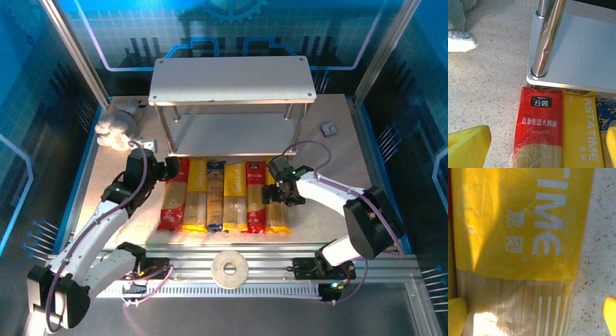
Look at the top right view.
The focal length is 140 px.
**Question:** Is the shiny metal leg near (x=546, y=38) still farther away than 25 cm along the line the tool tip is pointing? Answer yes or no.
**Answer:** no

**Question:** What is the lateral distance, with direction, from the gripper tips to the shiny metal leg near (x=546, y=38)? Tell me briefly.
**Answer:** Maybe 0.3 cm left.

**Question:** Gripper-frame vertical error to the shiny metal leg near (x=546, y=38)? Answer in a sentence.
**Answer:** It's 4.6 cm up.

